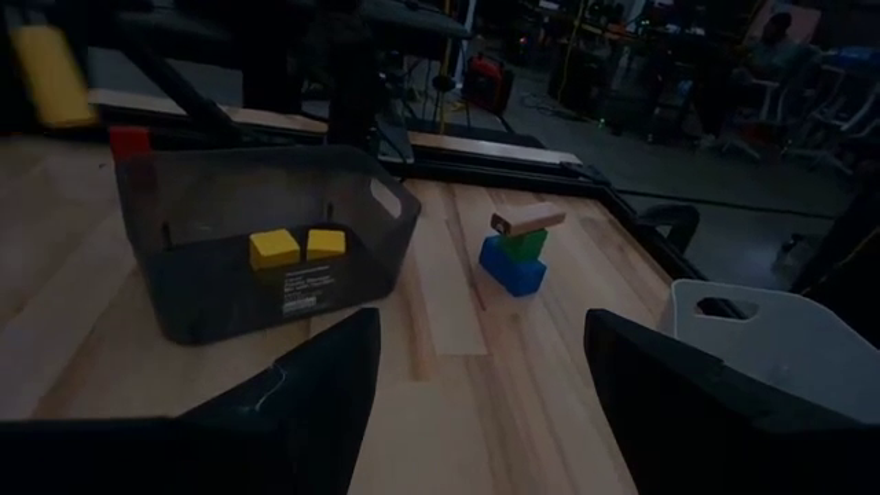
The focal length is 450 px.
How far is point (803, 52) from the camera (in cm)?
413.7
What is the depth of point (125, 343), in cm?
28.5
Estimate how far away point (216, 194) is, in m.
0.374
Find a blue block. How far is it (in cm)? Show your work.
Pixel: (517, 275)
Endpoints: (482, 249), (538, 286)
Span in the image = √((538 - 482)² + (286 - 249)²) = 67 px
True span ≈ 6.4 cm
Depth = focal length · true span / span in the image = 450 · 6.4 / 67 = 43.0 cm
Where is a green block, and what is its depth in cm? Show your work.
Pixel: (524, 246)
Endpoints: (503, 251), (544, 243)
Span in the image = √((544 - 503)² + (251 - 243)²) = 42 px
True span ≈ 3.8 cm
Depth = focal length · true span / span in the image = 450 · 3.8 / 42 = 40.7 cm
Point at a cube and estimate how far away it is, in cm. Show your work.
Pixel: (272, 245)
Endpoints: (250, 252), (298, 245)
Span in the image = √((298 - 250)² + (252 - 245)²) = 49 px
True span ≈ 3.5 cm
Depth = focal length · true span / span in the image = 450 · 3.5 / 49 = 32.1 cm
